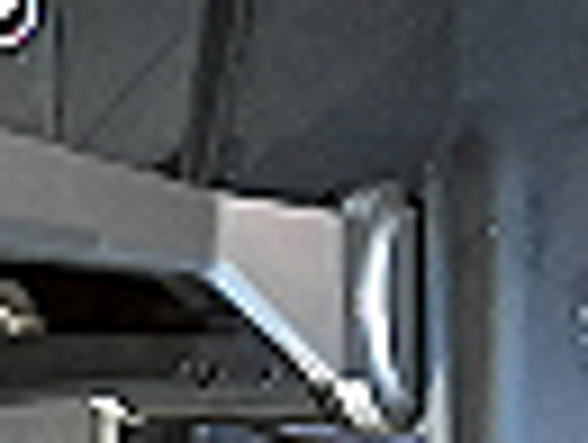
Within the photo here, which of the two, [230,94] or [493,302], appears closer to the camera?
[493,302]

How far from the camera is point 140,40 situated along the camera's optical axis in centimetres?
59.4

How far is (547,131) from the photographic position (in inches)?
16.71

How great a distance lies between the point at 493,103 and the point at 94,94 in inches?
11.94

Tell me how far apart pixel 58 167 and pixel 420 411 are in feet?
0.773

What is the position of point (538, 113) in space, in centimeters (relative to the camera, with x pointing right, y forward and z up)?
(13.7, 42.9, 6.1)

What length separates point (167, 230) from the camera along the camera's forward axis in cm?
27.8

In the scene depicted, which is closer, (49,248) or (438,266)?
(49,248)

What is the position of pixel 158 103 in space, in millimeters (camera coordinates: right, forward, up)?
(-93, 568, 82)

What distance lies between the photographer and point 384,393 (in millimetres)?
370

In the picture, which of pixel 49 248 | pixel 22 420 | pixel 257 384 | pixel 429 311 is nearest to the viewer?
pixel 49 248

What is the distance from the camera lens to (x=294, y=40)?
56.9cm

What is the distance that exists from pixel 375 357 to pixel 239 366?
7.3 centimetres

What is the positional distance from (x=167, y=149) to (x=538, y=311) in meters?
0.278

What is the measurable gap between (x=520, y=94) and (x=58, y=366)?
0.299m

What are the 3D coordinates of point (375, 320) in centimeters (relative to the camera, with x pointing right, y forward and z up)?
(3.8, 36.0, -4.6)

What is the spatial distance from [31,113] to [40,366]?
0.425 m

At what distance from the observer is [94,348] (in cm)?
25.8

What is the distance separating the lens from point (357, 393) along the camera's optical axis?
36.0 cm

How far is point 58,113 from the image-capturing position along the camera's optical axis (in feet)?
2.019

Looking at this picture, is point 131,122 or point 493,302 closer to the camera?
point 493,302

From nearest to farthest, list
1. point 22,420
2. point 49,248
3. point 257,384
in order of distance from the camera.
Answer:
point 49,248
point 257,384
point 22,420

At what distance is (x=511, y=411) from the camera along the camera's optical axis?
1.301ft
